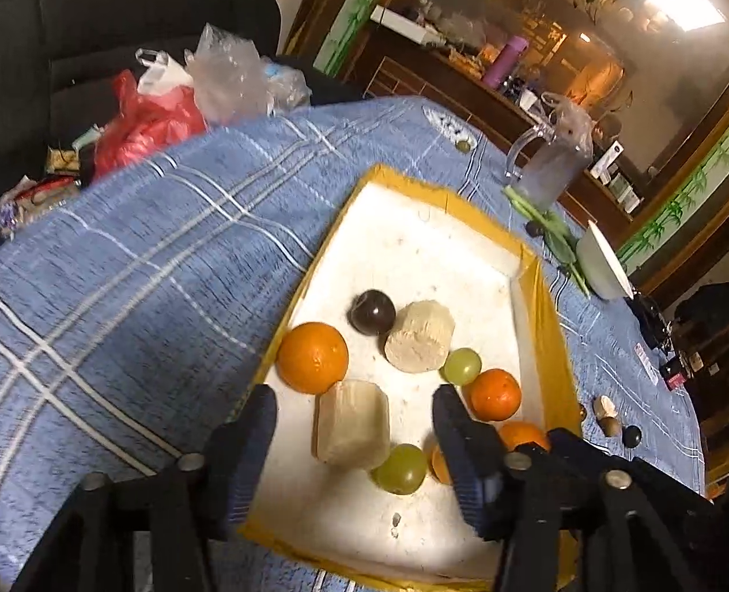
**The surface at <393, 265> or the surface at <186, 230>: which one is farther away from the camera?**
surface at <393, 265>

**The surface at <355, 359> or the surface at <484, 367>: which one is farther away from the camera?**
surface at <484, 367>

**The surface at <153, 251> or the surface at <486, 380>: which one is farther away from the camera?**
surface at <486, 380>

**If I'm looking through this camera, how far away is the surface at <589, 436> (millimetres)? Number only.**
270

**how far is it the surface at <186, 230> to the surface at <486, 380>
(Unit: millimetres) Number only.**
205

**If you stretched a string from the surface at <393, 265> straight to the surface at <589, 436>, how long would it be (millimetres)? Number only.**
250

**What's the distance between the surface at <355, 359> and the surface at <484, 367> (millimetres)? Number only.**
109

